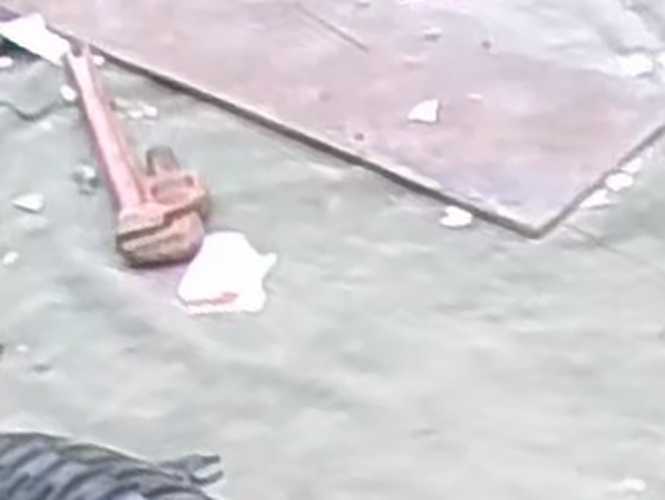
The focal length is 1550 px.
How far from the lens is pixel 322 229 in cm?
127.8

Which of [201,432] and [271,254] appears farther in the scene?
[271,254]

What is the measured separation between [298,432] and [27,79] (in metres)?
0.51

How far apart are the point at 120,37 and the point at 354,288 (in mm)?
410

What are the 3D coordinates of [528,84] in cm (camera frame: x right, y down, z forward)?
(17.8, -15.0, 142.4)

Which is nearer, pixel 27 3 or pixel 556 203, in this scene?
pixel 556 203

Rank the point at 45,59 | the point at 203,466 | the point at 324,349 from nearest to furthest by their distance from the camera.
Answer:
the point at 203,466 → the point at 324,349 → the point at 45,59

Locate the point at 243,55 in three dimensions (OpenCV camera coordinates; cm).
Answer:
(-8.4, -18.2, 146.9)

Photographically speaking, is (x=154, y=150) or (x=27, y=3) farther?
(x=27, y=3)

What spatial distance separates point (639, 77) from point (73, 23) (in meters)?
0.53

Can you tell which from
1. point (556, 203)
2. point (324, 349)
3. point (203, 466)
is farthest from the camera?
point (556, 203)

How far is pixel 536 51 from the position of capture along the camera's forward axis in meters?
1.46

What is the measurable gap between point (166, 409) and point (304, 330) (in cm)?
12.8

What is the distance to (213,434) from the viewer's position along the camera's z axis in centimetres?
108.2

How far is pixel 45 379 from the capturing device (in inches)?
44.79

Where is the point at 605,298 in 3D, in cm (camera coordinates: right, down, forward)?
(21.0, 3.8, 120.5)

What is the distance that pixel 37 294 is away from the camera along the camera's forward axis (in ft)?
3.96

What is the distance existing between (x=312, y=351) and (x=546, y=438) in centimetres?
19.0

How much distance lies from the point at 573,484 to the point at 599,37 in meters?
0.57

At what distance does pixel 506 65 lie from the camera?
1.44 metres

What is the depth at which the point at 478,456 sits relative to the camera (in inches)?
41.55

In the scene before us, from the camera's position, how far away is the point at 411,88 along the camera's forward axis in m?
1.42

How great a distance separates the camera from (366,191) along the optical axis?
1321 mm
